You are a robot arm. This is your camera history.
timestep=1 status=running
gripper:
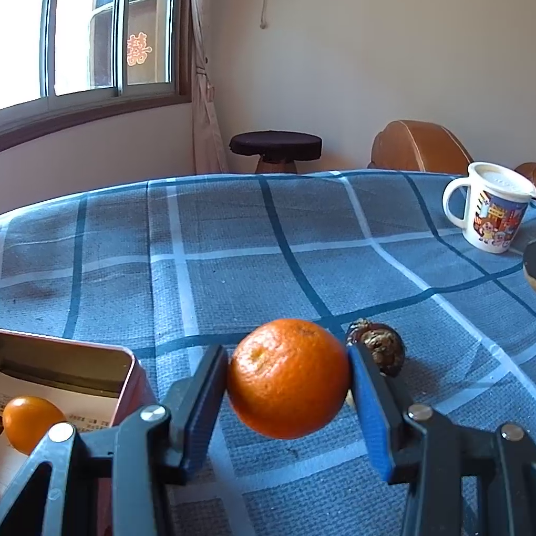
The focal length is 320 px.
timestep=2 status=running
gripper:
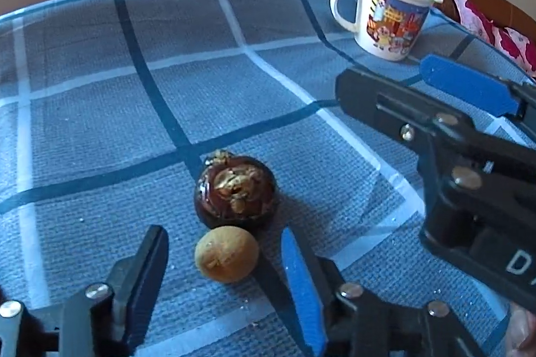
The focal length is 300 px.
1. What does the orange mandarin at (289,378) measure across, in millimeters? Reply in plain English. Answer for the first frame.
Width-wise, the orange mandarin at (289,378) comes in at 43 millimetres.
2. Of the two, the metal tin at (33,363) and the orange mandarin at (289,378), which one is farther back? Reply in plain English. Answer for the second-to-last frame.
Of the metal tin at (33,363) and the orange mandarin at (289,378), the one with the larger depth is the metal tin.
